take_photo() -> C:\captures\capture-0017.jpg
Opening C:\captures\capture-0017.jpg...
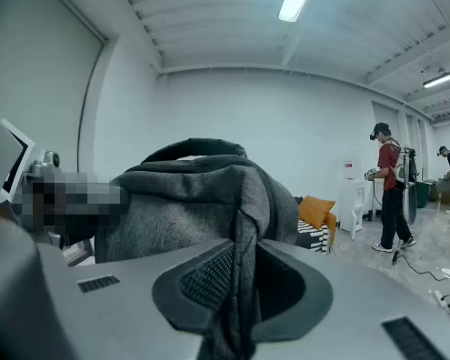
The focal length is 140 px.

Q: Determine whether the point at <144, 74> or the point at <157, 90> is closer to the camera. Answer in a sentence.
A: Of the point at <144, 74> and the point at <157, 90>, the shallower in depth is the point at <144, 74>.
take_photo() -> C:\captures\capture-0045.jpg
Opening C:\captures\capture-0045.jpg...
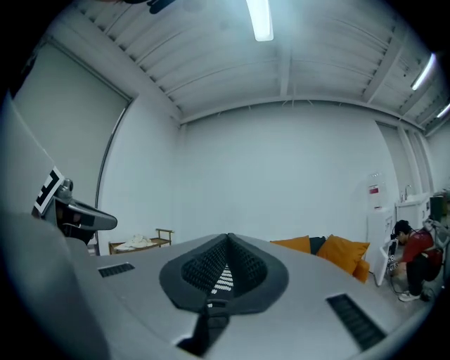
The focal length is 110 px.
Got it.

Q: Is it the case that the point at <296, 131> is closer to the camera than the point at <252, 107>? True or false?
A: True.
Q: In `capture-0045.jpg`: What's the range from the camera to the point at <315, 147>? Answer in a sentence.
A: The camera's distance to the point at <315, 147> comes out to 4.5 feet.
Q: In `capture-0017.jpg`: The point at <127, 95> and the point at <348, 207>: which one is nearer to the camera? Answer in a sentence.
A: Checking the point at <127, 95> against the point at <348, 207>, the one with less depth is the point at <127, 95>.
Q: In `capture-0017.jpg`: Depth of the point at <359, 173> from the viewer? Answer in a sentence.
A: The distance from the camera to the point at <359, 173> is 5.8 feet.
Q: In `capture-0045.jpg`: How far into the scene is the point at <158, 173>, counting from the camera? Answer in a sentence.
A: The point at <158, 173> appears at a camera distance of 5.5 feet.
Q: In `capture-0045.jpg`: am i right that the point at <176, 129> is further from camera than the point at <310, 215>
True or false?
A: True.
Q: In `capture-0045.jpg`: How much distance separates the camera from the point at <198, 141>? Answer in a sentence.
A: The distance between the lens and the point at <198, 141> is 6.7 feet.
